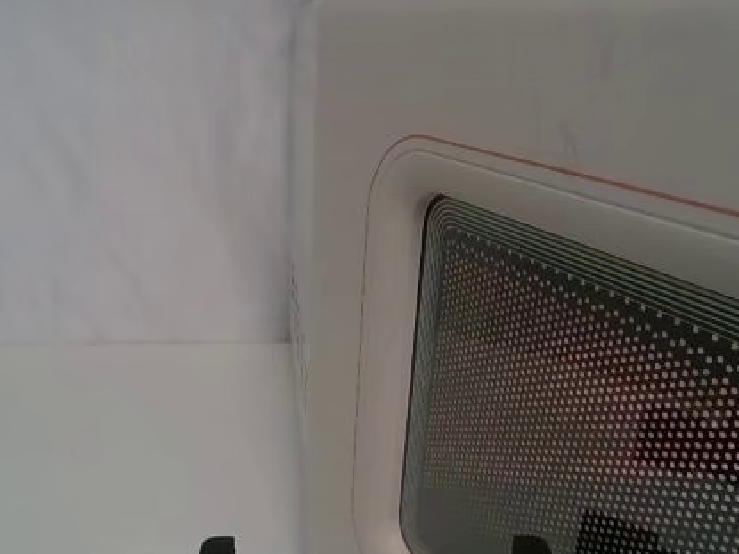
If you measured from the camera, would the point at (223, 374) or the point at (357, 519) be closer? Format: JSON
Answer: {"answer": "point at (357, 519)"}
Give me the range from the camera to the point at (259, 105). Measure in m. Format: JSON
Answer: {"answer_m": 0.510}
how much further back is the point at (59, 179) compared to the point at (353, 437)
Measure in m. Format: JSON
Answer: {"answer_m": 0.244}
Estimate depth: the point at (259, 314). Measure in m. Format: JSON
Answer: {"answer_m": 0.563}
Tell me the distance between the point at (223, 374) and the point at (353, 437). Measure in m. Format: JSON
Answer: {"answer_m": 0.269}
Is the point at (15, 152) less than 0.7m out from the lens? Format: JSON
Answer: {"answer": true}
